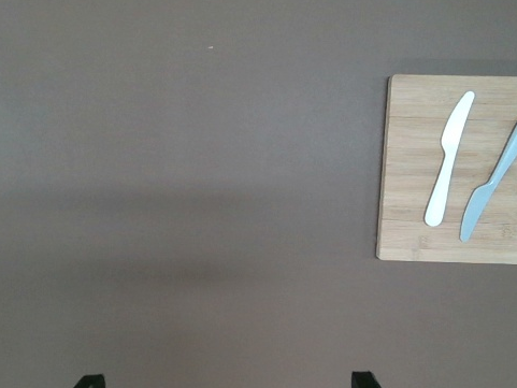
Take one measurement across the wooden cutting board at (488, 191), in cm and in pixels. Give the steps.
Actual size ~ 23.9 cm
Edge pixels: (487, 263), (491, 77)
Apparent size = sqrt((491 - 487)**2 + (263 - 77)**2) = 186 px
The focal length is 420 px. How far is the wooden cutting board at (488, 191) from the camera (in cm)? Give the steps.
Depth = focal length * actual size / apparent size = 420 * 23.9 / 186 = 54.0 cm
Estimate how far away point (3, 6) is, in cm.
52.8
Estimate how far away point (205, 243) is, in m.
0.571
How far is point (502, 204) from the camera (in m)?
0.539
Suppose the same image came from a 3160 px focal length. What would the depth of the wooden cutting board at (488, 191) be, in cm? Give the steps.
Depth = focal length * actual size / apparent size = 3160 * 23.9 / 186 = 406.0 cm
